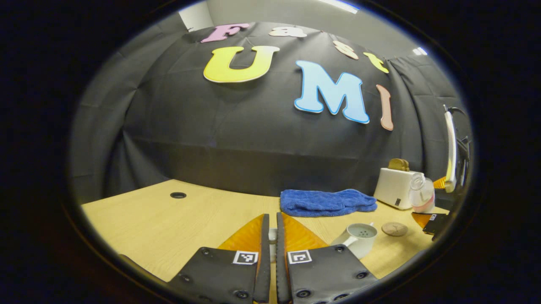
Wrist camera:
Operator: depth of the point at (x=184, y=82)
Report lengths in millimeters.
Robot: 451 mm
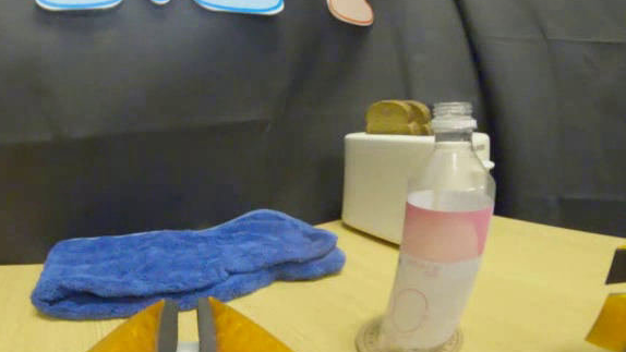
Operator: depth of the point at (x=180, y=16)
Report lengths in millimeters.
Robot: 422 mm
